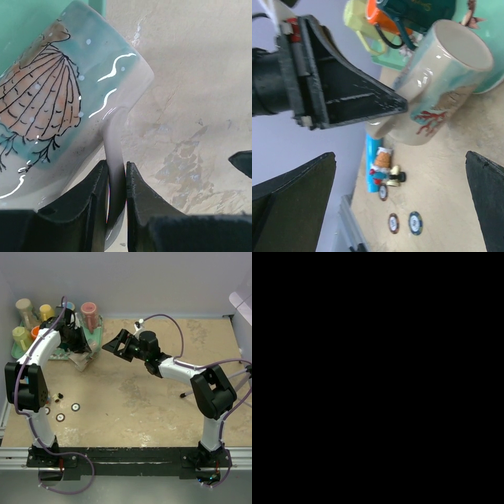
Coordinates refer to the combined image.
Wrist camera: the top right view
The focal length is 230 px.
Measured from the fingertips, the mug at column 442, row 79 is 11.4 centimetres away.
